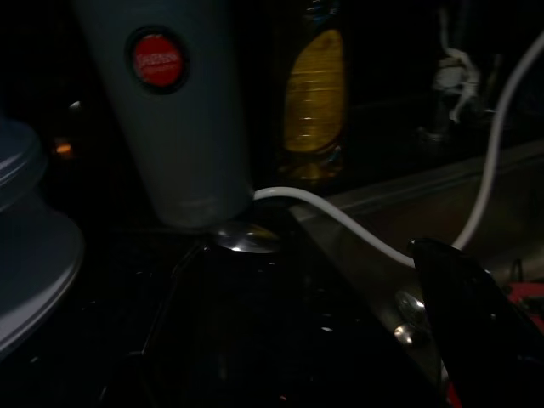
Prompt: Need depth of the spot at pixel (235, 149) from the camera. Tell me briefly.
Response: Along the camera's viewing axis, the spot at pixel (235, 149) is 32.2 cm out.

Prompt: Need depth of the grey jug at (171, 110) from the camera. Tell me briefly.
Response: Along the camera's viewing axis, the grey jug at (171, 110) is 26.9 cm out.

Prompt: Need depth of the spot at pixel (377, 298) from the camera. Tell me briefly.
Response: Along the camera's viewing axis, the spot at pixel (377, 298) is 46.9 cm out.

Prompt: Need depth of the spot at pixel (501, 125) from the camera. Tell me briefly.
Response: Along the camera's viewing axis, the spot at pixel (501, 125) is 43.3 cm out.

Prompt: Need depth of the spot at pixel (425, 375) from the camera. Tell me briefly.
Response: Along the camera's viewing axis, the spot at pixel (425, 375) is 20.3 cm out.

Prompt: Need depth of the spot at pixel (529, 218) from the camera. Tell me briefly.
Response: Along the camera's viewing axis, the spot at pixel (529, 218) is 53.2 cm out.

